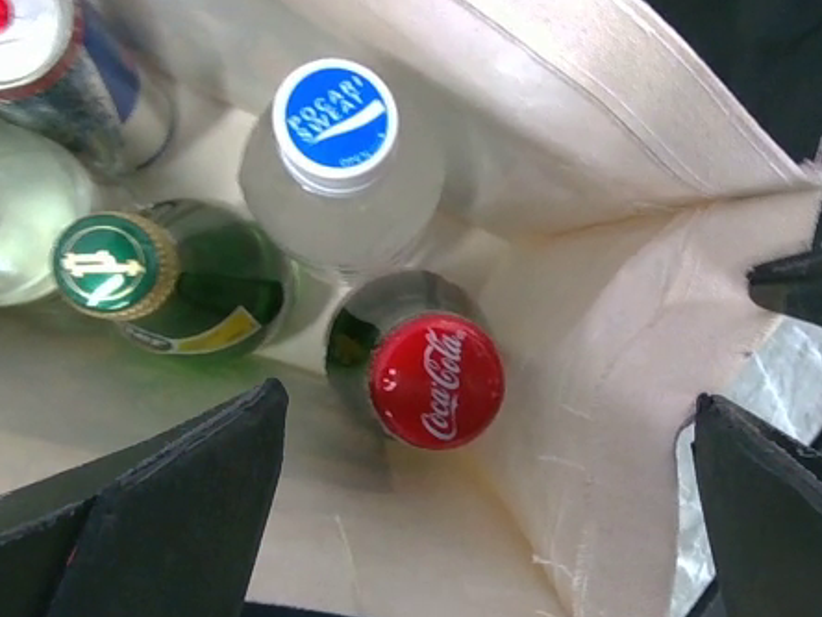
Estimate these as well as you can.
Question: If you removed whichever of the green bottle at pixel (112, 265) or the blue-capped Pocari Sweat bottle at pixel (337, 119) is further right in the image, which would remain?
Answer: the green bottle

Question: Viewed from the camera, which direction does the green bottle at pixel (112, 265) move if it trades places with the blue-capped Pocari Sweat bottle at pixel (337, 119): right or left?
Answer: right

